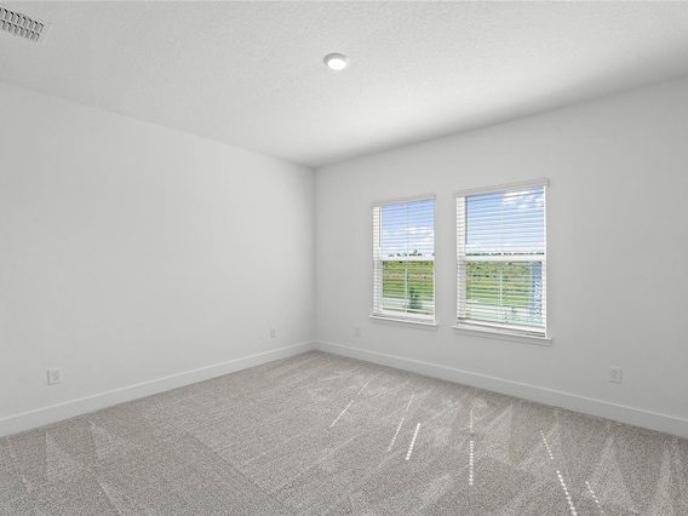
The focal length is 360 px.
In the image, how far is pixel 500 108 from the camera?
10.2 feet

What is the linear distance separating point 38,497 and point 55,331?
1.38 m

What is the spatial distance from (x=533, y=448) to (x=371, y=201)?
10.1ft

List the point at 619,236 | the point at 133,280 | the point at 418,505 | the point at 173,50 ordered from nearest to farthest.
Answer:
1. the point at 418,505
2. the point at 173,50
3. the point at 619,236
4. the point at 133,280

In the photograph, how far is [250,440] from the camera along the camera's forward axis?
261cm

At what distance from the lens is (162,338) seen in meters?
3.68

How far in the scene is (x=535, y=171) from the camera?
10.5ft

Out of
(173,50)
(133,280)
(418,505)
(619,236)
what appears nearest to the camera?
(418,505)

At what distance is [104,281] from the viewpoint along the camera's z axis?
130 inches

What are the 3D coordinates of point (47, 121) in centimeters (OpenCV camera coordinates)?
(-236, -109, 299)

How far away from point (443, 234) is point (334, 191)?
1729 millimetres

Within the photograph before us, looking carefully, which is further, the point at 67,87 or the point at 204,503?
the point at 67,87

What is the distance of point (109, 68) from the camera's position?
2568 mm

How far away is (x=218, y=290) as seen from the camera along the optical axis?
4141 millimetres

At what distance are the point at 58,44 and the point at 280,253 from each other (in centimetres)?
294

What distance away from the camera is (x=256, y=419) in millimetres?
2948

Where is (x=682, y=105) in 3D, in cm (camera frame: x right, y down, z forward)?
(244, -109, 250)

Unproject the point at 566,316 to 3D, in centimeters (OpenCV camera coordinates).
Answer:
(192, 51, 304)

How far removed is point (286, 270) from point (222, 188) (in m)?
1.33

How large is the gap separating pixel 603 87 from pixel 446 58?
4.45 ft

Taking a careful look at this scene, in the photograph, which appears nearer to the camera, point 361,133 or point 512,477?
point 512,477

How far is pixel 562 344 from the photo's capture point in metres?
3.05

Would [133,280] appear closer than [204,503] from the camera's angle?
No
